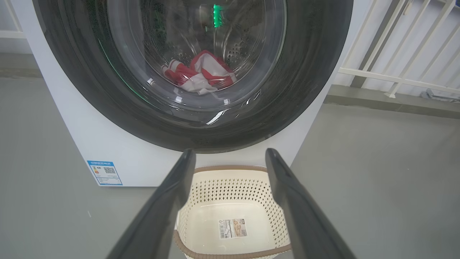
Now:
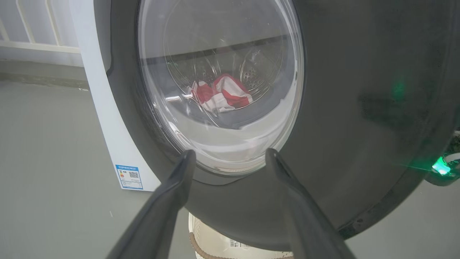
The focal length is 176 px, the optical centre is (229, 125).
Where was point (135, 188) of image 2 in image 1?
[113, 184]
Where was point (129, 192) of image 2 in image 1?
[108, 189]
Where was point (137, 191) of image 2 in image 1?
[116, 187]
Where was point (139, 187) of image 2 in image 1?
[118, 183]
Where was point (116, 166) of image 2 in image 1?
[88, 162]
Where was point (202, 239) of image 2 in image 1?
[189, 234]
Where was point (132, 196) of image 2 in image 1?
[112, 193]
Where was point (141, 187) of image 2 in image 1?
[120, 183]
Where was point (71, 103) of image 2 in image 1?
[39, 96]
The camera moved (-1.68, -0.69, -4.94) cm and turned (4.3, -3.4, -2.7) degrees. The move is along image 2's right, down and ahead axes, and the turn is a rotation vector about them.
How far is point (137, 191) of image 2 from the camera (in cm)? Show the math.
Same point in image 1: (116, 187)
Lens distortion: small
With the camera's turn undone = (116, 187) rotated by (-4.3, 3.4, 2.7) degrees = (124, 195)
Disparity in x = 124 - 137 = -13 px
Pixels from centre = 124 - 229 = -105 px
Depth = (focal length × move right - pixels from centre × move ahead) / disparity = (176 × (-1.68) - (-105) × (-4.94)) / (-13) = (-295.68 - 518.7) / (-13) = -814.38 / (-13) = 62.6 cm
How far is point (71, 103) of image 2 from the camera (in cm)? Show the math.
Same point in image 1: (39, 96)
Lens distortion: too large to triangulate
Depth by eye ≈ 98.6 cm
